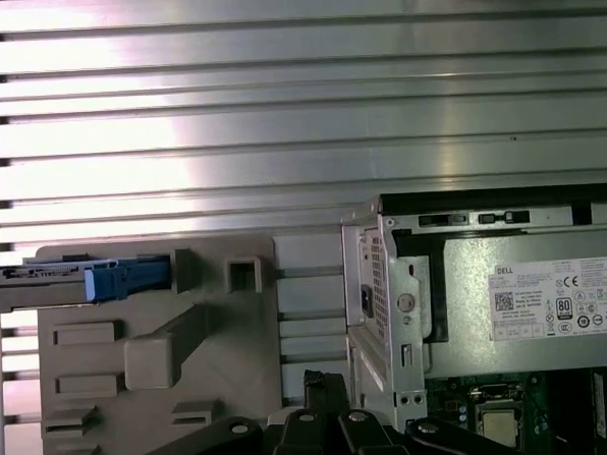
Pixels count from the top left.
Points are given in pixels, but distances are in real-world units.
Q: Quick check: how far is pixel (234,52) from pixel (593,381)?
A: ~0.438 m.
Q: What's the depth of pixel (46,453) in this frame?
A: ~0.355 m.
Q: camera to pixel (316,57) distance pls
A: ~0.385 m.
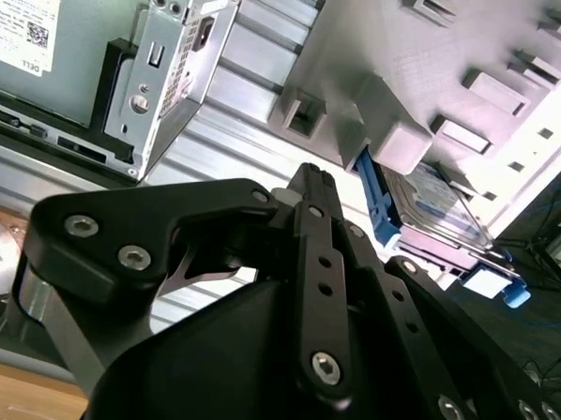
Q: Quick check: how far is pixel (295,277) from pixel (93,253)?
A: ~0.043 m.
Q: What's the depth of pixel (208,313) in this frame?
A: ~0.074 m.
Q: camera to pixel (155,367) distance pls
A: ~0.059 m.
